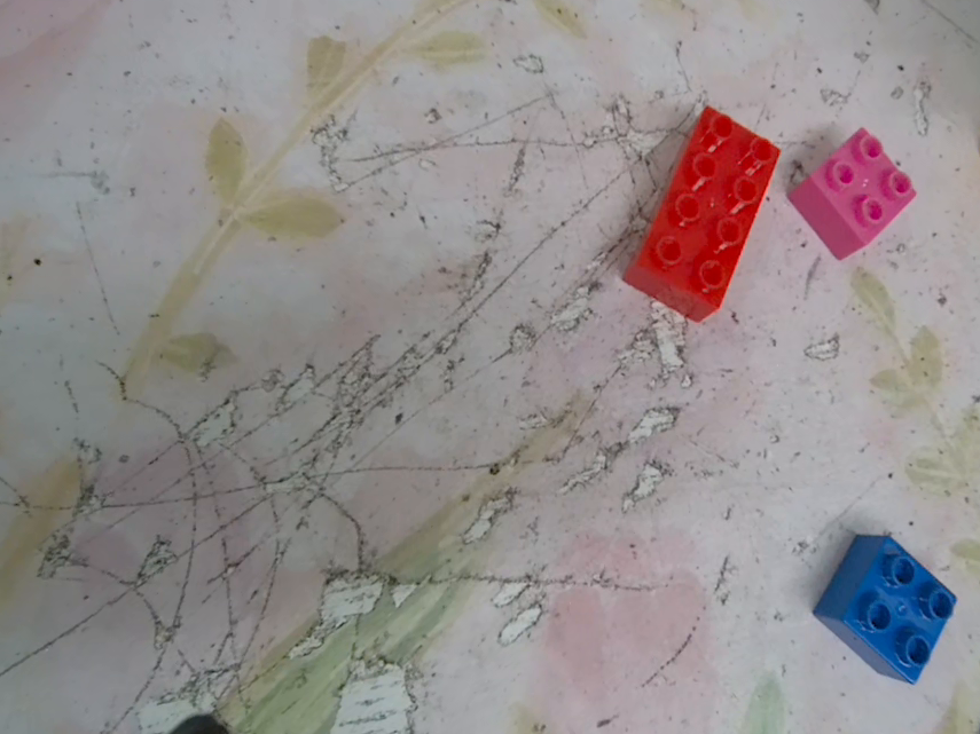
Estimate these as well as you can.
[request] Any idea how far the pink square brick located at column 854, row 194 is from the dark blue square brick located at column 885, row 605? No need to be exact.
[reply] 13 cm
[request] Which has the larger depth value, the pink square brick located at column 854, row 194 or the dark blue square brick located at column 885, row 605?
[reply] the pink square brick
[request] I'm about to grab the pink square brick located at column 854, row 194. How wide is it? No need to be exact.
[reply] 4 cm
